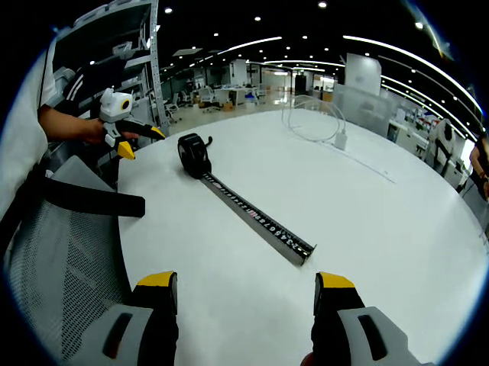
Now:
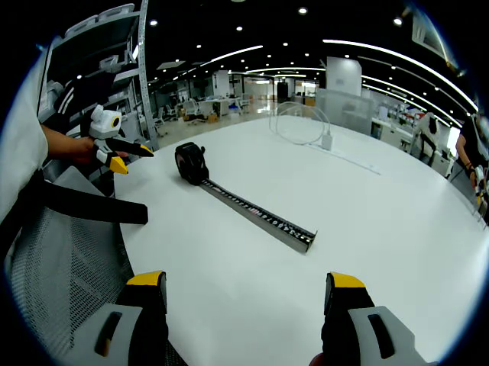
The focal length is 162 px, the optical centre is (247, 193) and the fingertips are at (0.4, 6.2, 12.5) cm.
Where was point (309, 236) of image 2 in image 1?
[306, 249]
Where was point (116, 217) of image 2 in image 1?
[113, 210]
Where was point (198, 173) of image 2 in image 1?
[199, 166]
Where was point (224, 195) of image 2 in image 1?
[223, 192]
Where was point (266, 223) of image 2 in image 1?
[263, 229]
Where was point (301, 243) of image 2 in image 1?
[297, 256]
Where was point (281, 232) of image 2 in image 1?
[278, 240]
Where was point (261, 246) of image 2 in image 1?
[255, 254]
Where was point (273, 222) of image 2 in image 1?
[270, 228]
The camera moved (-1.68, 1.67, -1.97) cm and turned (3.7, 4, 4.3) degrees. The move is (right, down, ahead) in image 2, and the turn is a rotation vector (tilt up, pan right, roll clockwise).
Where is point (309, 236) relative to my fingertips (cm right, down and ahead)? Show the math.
Match in image 1: (306, 249)
Lens distortion: small
Without the rotation = (306, 249) rotated by (-3.7, -4, -4.3) degrees = (299, 255)
Shift in y = 255 - 236 = 19 px
Pixels from centre = 255 - 193 = 62 px
Depth = (focal length * move down - pixels from centre * move ahead) / shift = (162 * 1.67 - 62 * (-1.97)) / 19 = (270.54 - (-122.14)) / 19 = 392.68 / 19 = 20.7 cm
Right of the camera ≈ 8.5 cm
Down from the camera ≈ 5.9 cm
Offset = (right, down, depth) - fingertips = (8.5, 5.9, 20.7) - (0.4, 6.2, 12.5) = (8.1, -0.3, 8.2) cm
Is that point where the fingertips would close? no
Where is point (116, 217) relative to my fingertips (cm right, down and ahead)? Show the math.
Match in image 1: (113, 210)
Lens distortion: too large to triangulate
Depth ≈ 18.3 cm
Right of the camera ≈ -19.7 cm
Down from the camera ≈ 3.6 cm
Offset = (right, down, depth) - fingertips = (-19.7, 3.6, 18.3) - (0.4, 6.2, 12.5) = (-20.1, -2.6, 5.8) cm
Is that point where the fingertips would close? no
